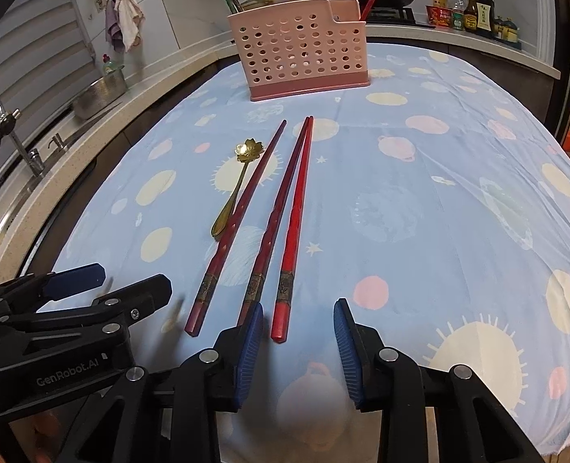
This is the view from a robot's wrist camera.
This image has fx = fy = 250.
Find the real distance, not the image one, between the pink perforated utensil holder at x=298, y=54 and point x=370, y=339. Reply in plain English.
Answer:
approx 35.6 centimeters
what depth is the blue spotted tablecloth at x=440, y=199 at
Reply in plain English.
Answer:
Estimated at 15.7 centimeters.
Along the optical axis, what's the offset from the pink perforated utensil holder at x=298, y=54 to point x=108, y=103? Reply in plain English.
Answer:
Looks like 38.5 centimeters.
Find which of point x=194, y=145 and the gold flower spoon at x=237, y=187 lies farther from the camera. Reply in plain English.
Answer:
Point x=194, y=145 is further away.
